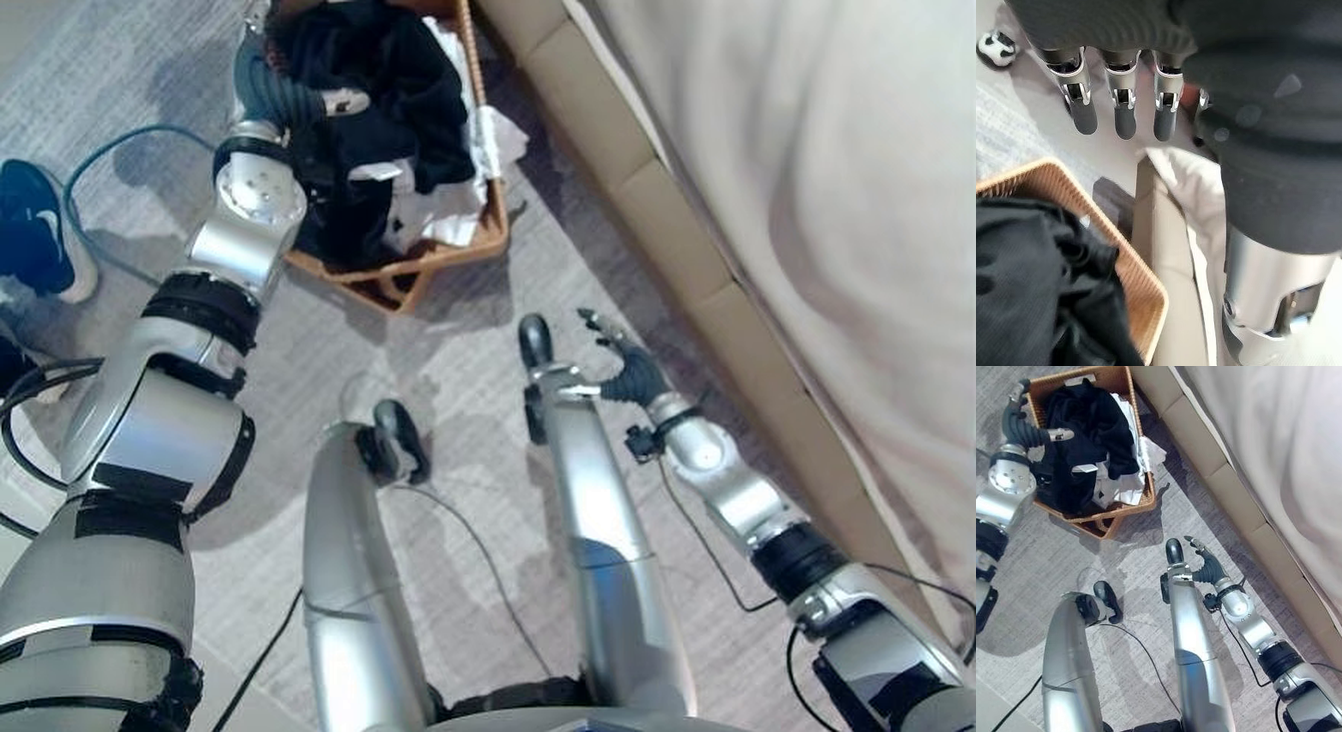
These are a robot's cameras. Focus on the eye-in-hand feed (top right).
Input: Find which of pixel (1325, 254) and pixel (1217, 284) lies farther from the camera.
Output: pixel (1217, 284)
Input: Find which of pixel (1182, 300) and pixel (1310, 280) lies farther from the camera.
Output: pixel (1182, 300)
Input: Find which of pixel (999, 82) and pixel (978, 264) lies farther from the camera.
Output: pixel (999, 82)
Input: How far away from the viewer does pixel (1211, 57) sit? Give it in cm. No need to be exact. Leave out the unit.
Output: 6
